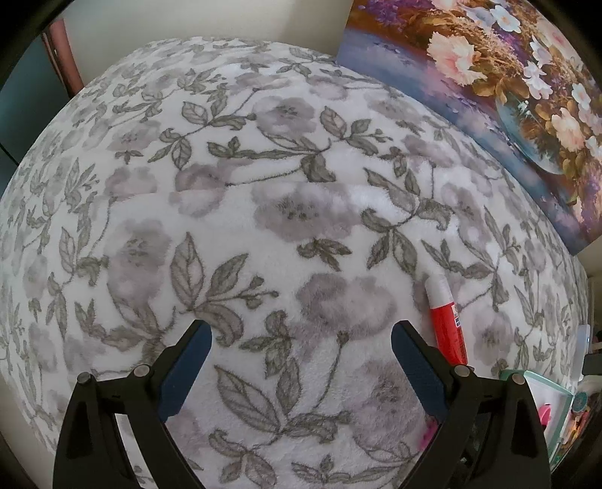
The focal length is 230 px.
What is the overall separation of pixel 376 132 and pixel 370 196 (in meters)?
0.09

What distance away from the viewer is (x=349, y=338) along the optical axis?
14.4cm

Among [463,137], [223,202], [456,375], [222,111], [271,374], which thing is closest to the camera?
[456,375]

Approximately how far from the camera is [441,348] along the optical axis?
0.444ft

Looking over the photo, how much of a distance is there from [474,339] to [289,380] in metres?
0.16

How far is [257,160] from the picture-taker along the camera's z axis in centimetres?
17.6

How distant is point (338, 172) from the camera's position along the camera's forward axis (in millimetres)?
180

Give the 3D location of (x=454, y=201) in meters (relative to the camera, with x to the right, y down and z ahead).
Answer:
(0.155, -0.057, 0.189)

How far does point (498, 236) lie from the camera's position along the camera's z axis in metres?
0.18

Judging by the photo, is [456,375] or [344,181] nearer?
[456,375]

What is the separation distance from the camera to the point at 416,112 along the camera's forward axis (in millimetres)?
228

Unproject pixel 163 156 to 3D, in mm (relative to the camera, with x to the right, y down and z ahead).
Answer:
(-126, -94, 171)

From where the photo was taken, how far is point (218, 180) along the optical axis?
0.548 feet

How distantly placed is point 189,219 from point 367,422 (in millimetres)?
195

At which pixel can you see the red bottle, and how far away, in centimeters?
[447, 323], 13.5 centimeters

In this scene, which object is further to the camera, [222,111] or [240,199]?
[222,111]

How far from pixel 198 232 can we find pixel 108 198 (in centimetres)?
11.0

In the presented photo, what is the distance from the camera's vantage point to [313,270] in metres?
0.15
